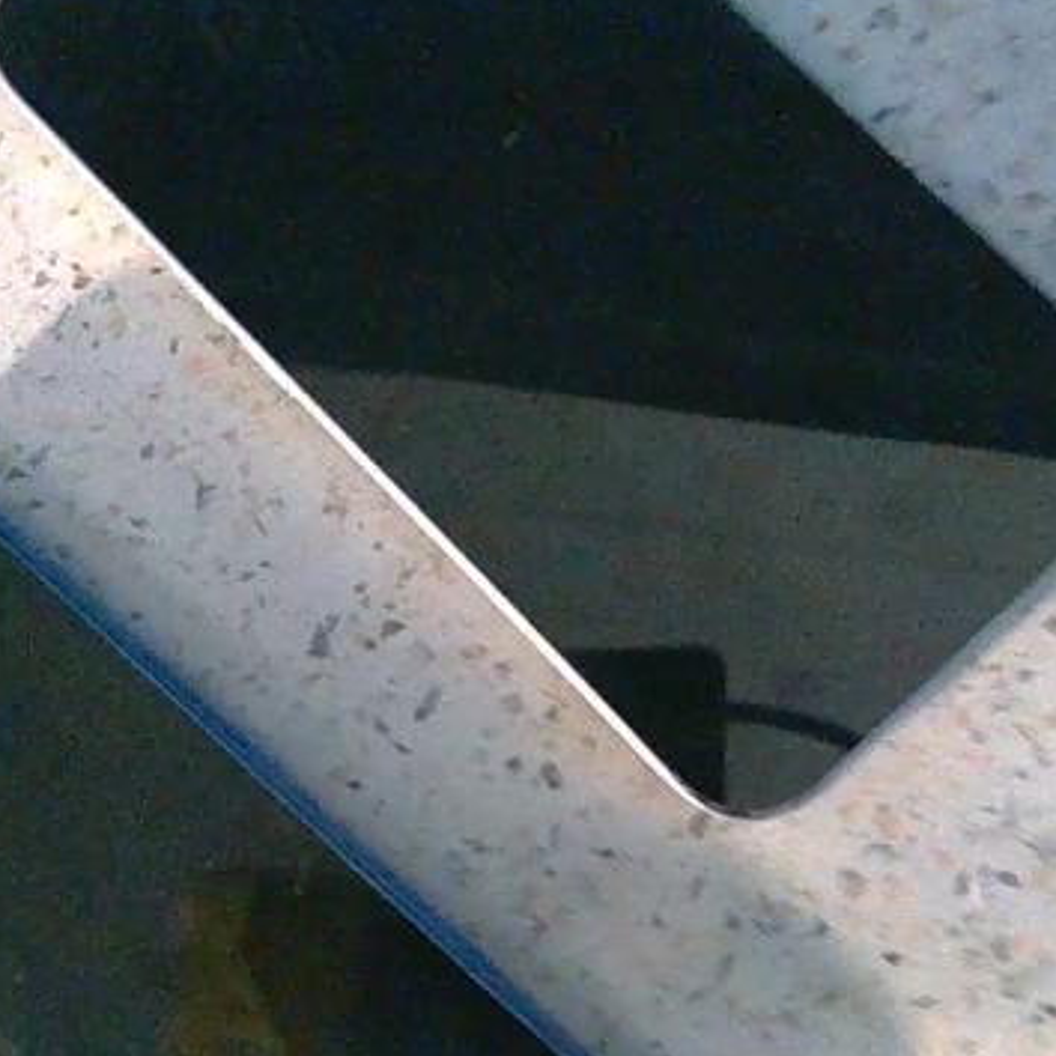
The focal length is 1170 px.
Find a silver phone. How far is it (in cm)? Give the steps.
Location: (595, 293)
Edges: (357, 443), (770, 42)
Span in pixels = √((770 − 357)² + (443 − 42)²) = 576 px
Real span ≈ 6.8 cm
Distance = focal length × real span / span in pixels = 1170 × 6.8 / 576 = 13.8 cm
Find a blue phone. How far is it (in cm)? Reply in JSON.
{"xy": [144, 950], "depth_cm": 14.6}
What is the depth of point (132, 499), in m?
0.156
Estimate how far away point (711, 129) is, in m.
0.138
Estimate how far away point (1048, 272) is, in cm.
14.1
